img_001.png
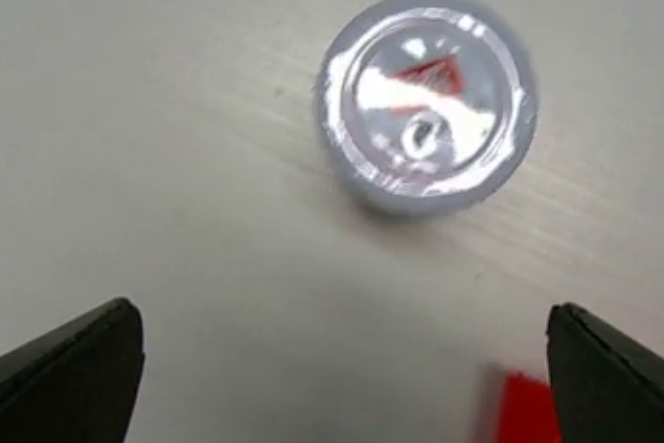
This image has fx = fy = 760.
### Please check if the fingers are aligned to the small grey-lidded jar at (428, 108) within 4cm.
Yep.

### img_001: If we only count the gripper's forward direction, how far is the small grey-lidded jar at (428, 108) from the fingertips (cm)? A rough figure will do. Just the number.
7

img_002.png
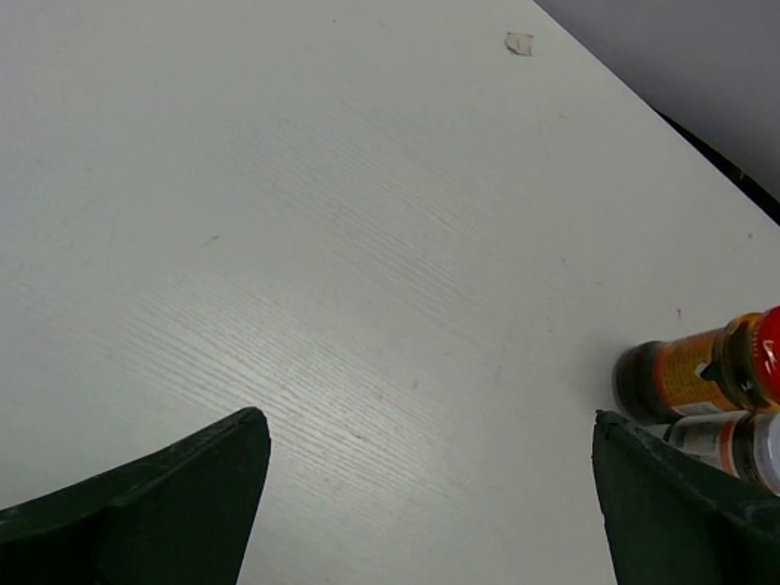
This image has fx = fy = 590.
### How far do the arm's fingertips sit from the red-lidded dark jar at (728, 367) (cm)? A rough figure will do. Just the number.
29

